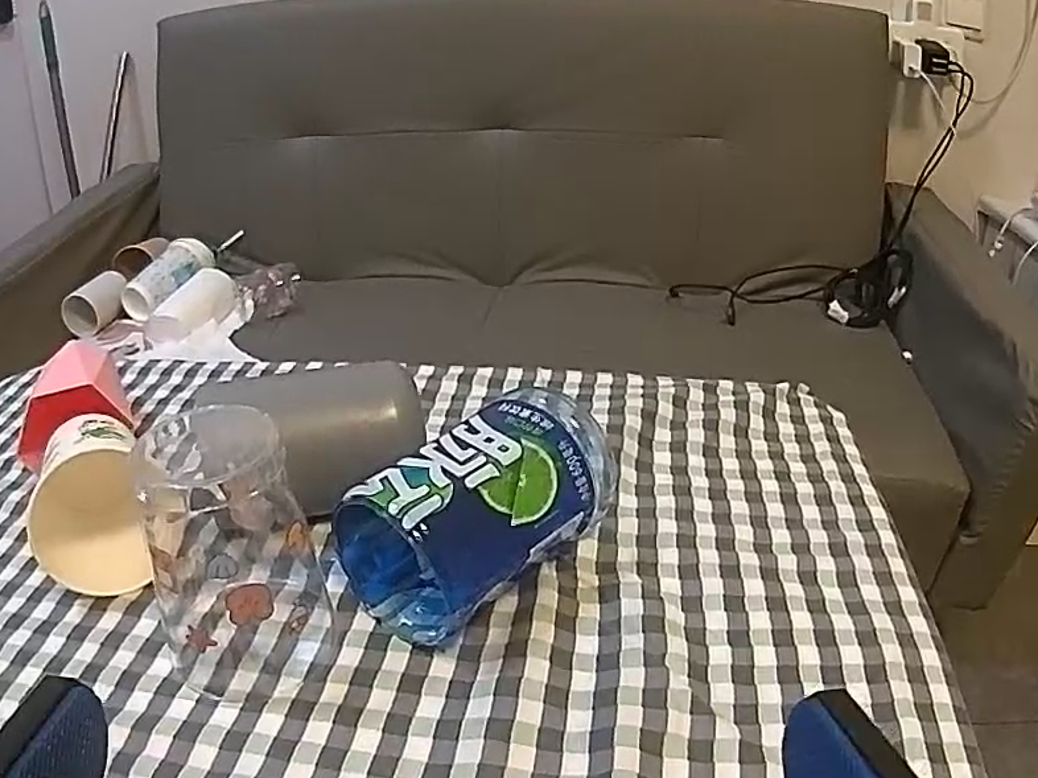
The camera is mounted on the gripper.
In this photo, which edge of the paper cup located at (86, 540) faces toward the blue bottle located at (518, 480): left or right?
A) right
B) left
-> A) right
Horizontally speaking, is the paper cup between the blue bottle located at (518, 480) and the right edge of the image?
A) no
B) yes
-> A) no
